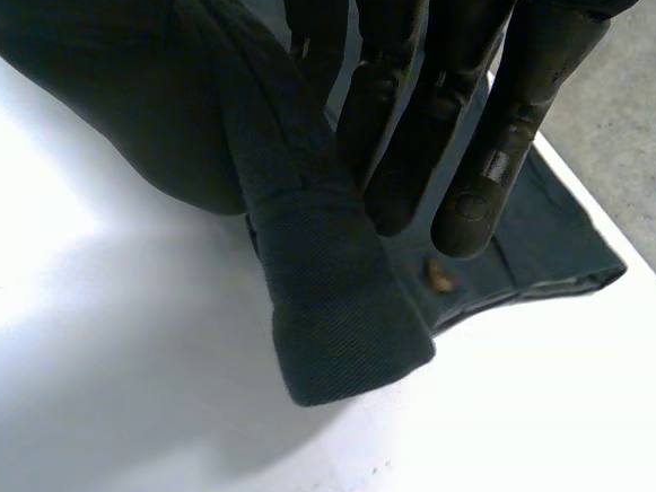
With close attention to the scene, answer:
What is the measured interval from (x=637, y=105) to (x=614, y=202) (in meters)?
0.116

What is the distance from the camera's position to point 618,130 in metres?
0.540

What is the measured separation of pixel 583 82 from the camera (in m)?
0.557

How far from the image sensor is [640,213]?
0.538 metres

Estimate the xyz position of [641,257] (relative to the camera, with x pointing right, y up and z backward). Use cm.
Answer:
(38.3, -1.5, -54.1)

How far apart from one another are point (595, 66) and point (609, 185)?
0.148 metres

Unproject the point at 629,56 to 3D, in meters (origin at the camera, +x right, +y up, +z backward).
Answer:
(0.354, 0.222, -0.520)

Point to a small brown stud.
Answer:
(440,277)

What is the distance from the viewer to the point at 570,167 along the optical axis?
22.92 inches

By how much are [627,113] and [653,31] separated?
0.295 feet

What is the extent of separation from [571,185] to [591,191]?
3.7 cm

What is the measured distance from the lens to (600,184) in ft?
1.843

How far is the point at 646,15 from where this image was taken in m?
0.504

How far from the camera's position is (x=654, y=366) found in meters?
0.383

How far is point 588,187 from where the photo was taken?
0.571 metres
